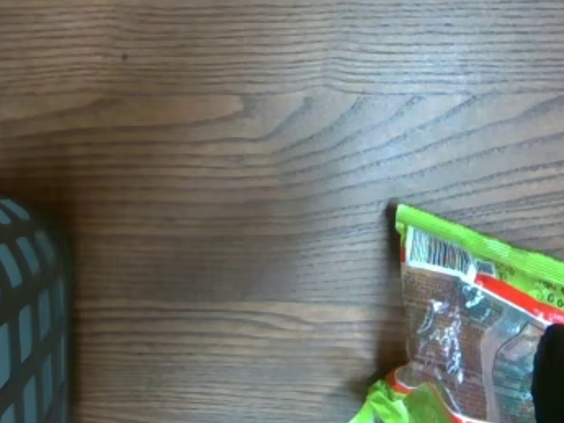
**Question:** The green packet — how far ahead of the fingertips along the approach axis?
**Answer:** 15 centimeters

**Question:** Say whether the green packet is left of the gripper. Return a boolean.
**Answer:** false

